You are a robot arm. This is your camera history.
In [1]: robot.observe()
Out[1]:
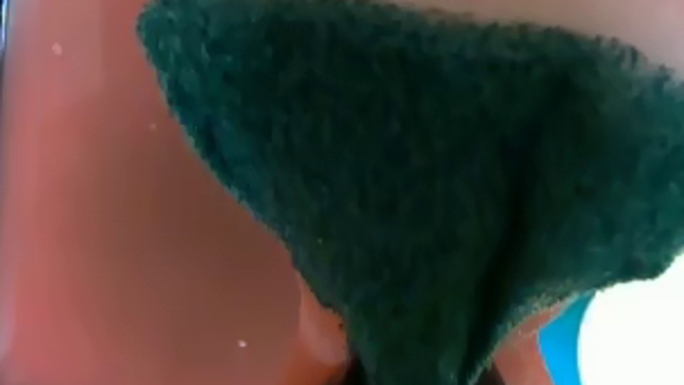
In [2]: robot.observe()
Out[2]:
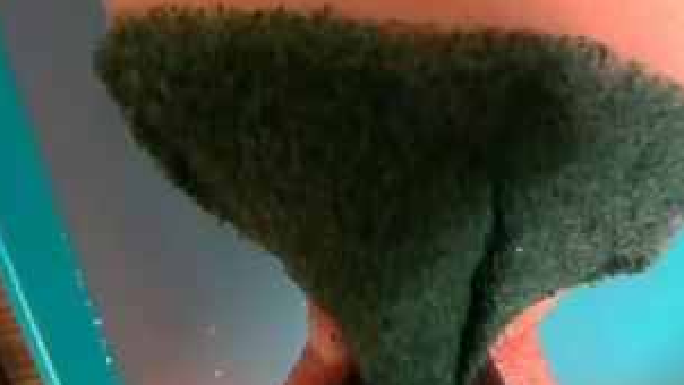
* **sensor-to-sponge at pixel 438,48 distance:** 2.4in
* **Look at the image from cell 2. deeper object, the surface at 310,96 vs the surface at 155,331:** The surface at 155,331
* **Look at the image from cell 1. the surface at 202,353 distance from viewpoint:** 14.1in
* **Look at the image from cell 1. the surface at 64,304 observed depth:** 14.4in
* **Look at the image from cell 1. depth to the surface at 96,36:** 12.8in
